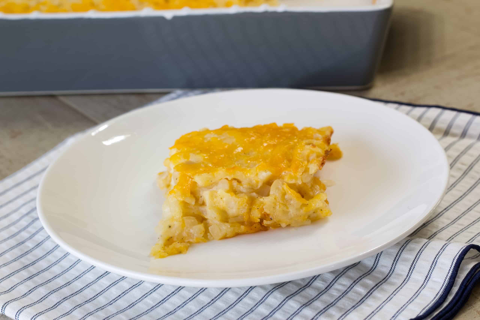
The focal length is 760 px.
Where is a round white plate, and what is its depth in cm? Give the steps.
Location: (129, 195)
Edge pixels: (37, 204), (446, 172)
Apparent span = sqrt((446 - 37)^2 + (204 - 172)^2) = 410 px
Actual span ≈ 22.8 cm
Depth = focal length * actual span / apparent span = 760 * 22.8 / 410 = 42.3 cm
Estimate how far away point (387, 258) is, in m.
0.381
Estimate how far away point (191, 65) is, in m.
0.571
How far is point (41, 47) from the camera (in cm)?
55.7
